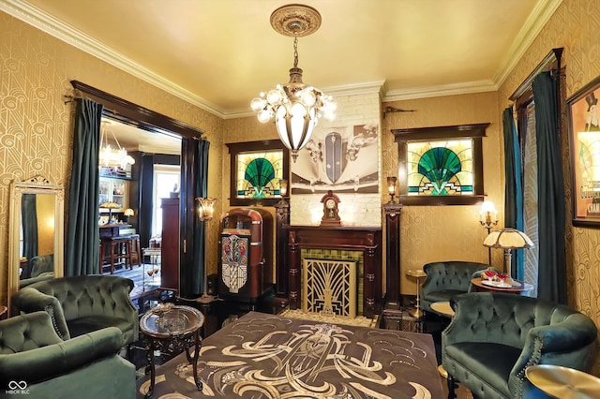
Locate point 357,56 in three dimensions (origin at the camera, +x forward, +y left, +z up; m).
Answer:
(3.89, -0.70, 1.75)

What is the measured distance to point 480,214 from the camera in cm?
433

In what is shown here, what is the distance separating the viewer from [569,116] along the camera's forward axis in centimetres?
243

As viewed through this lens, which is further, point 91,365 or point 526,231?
point 526,231

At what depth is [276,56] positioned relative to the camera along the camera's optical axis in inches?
153

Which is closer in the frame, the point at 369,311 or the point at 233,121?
the point at 369,311

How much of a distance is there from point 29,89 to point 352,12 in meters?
3.14

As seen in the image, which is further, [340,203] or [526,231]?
[340,203]

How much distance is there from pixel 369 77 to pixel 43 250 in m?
4.37

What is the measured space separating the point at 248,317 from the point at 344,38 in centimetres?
359

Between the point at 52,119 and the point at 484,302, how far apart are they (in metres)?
4.40

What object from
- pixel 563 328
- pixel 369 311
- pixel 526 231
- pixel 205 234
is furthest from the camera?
pixel 205 234

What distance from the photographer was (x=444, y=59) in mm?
3961

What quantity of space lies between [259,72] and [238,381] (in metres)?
3.67

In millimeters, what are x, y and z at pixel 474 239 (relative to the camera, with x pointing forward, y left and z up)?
(4688, -2573, -586)

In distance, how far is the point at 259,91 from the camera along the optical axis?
5.04 meters

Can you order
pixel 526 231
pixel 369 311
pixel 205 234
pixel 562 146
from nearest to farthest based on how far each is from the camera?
pixel 562 146 → pixel 526 231 → pixel 369 311 → pixel 205 234

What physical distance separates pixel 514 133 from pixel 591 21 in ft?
5.35

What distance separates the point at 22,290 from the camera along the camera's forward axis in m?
2.68

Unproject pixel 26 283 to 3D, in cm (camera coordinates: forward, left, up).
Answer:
(296, 254, -78)

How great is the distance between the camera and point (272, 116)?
2.88 meters

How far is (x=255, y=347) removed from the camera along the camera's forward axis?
10.7 ft

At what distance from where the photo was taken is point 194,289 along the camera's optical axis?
17.2 ft
